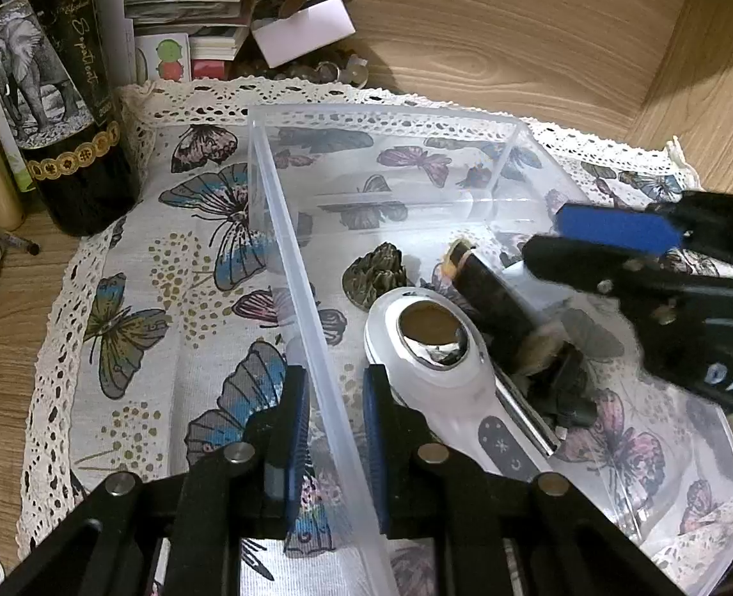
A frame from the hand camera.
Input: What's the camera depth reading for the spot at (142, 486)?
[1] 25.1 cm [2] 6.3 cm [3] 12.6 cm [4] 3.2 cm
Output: 2
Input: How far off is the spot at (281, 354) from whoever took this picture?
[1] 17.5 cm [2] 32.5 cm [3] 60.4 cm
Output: 1
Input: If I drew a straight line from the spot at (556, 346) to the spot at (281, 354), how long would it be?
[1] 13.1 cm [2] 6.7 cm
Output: 1
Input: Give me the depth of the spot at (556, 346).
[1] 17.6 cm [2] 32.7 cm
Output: 1
